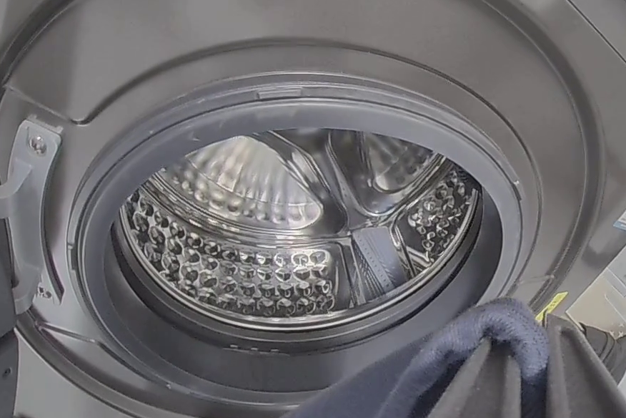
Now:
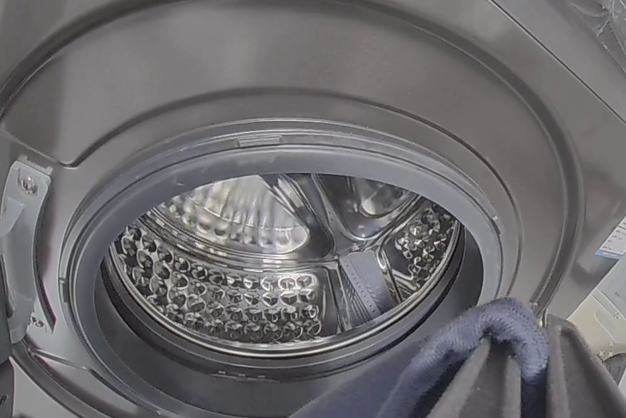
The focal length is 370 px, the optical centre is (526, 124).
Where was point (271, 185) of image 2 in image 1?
[285, 160]
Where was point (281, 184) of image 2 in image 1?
[296, 158]
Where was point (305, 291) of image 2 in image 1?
[318, 267]
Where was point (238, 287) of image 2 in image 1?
[251, 263]
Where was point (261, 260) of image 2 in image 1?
[275, 237]
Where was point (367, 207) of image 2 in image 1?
[381, 183]
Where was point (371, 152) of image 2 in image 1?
[394, 108]
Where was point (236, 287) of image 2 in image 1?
[249, 263]
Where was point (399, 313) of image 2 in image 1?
[412, 286]
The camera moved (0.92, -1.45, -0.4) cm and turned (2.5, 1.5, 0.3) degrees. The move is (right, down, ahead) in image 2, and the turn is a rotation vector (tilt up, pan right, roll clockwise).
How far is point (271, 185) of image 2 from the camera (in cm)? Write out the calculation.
Same point in image 1: (285, 160)
Lens distortion: too large to triangulate
Depth by eye ≈ 44.2 cm
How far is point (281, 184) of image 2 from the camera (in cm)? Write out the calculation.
Same point in image 1: (296, 158)
Lens distortion: too large to triangulate
Depth by eye ≈ 44.7 cm
